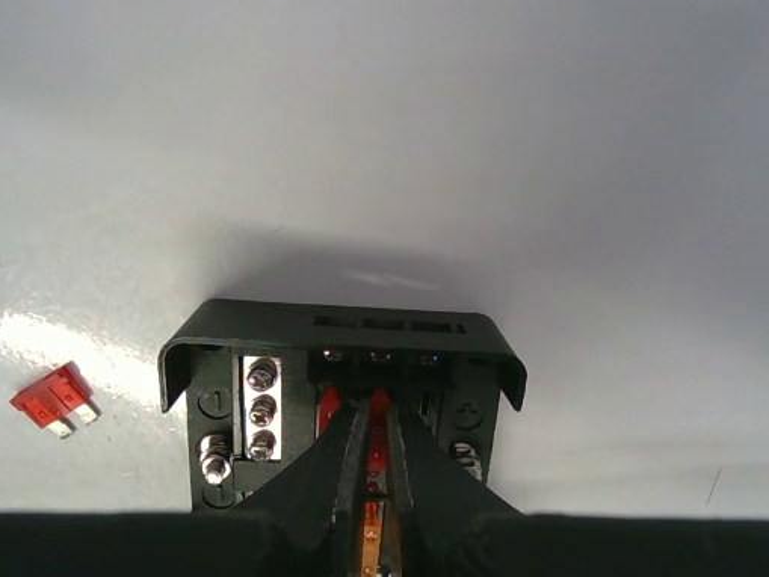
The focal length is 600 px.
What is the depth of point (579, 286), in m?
0.17
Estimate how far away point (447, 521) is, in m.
0.07
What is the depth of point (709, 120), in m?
0.15
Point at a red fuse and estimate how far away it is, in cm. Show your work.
Location: (59, 394)
Opposite edges: (32, 420), (88, 386)
Apparent span = √((88 - 32)² + (420 - 386)²) = 66 px
True span ≈ 1.9 cm
Depth = focal length × true span / apparent span = 600 × 1.9 / 66 = 17.3 cm
